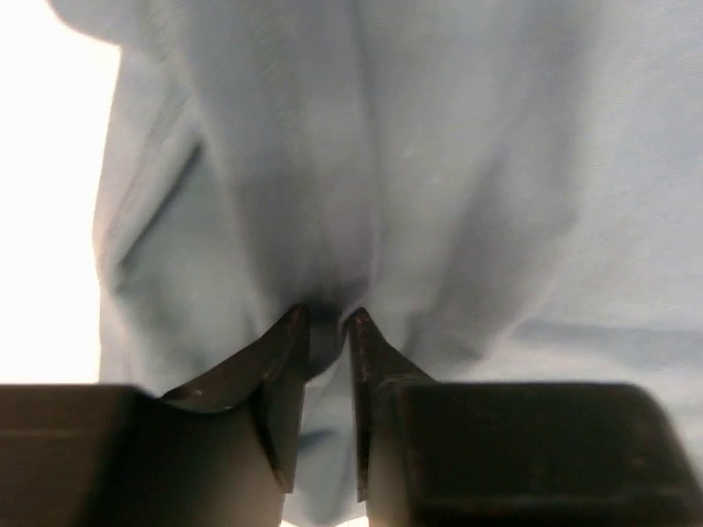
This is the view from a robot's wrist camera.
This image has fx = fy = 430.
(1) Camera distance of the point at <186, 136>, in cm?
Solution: Relative to the camera, the point at <186, 136> sits at a depth of 11.3cm.
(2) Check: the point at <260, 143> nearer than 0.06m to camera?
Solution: Nope.
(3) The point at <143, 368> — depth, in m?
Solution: From where the picture was taken, the point at <143, 368> is about 0.157m away.
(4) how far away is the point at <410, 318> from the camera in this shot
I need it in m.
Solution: The point at <410, 318> sits 0.155m from the camera.
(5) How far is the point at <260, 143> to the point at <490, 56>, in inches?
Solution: A string stretched from the point at <260, 143> to the point at <490, 56> would measure 2.4in.
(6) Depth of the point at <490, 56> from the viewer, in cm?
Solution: From the lens, the point at <490, 56> is about 10.5cm away.
